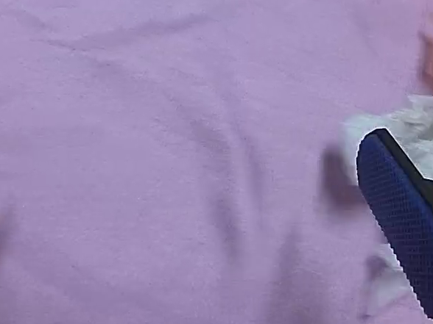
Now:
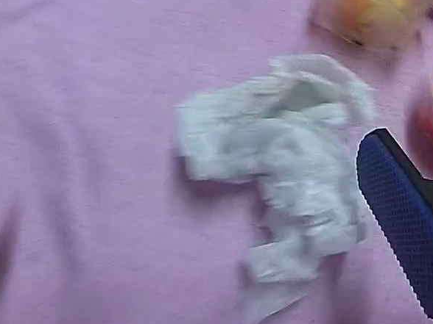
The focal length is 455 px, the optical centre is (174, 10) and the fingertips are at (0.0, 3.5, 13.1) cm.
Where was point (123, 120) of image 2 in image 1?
[278, 133]
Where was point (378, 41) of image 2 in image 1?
out of view
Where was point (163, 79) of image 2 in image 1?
[310, 102]
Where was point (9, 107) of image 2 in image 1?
[177, 110]
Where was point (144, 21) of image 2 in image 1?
[293, 50]
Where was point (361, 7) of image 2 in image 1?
out of view
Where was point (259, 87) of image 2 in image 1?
[409, 117]
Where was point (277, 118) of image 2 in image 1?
[419, 144]
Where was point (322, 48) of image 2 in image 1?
out of view
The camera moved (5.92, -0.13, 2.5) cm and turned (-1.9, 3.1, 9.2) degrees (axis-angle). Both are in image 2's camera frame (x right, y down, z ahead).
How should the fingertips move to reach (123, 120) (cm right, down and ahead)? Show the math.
In image 1: (278, 133)
Lens distortion: small
Without the rotation = (278, 133) rotated by (1.9, -3.1, -9.2) degrees = (268, 100)
Parallax in x = 268 - 123 = 145 px
Pixels from centre = 268 - 174 = 94 px
Depth = (focal length · move right - pixels from centre · move ahead) / parallax = (455 · 5.92 - 94 · 2.5) / 145 = (2693.6 - 235) / 145 = 2458.6 / 145 = 17.0 cm
Right of the camera ≈ -1.9 cm
Down from the camera ≈ 4.3 cm
From the fingertips = (right, down, depth) - fingertips = (-1.9, 4.3, 17.0) - (0.0, 3.5, 13.1) = (-1.9, 0.8, 3.9) cm
Between the fingers? no
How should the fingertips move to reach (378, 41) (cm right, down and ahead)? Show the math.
In image 1: out of view, so can't triangulate
Depth by eye ≈ 17.3 cm
Right of the camera ≈ 8.4 cm
Down from the camera ≈ 1.3 cm
From the fingertips = (right, down, depth) - fingertips = (8.4, 1.3, 17.3) - (0.0, 3.5, 13.1) = (8.4, -2.2, 4.2) cm
Between the fingers? no
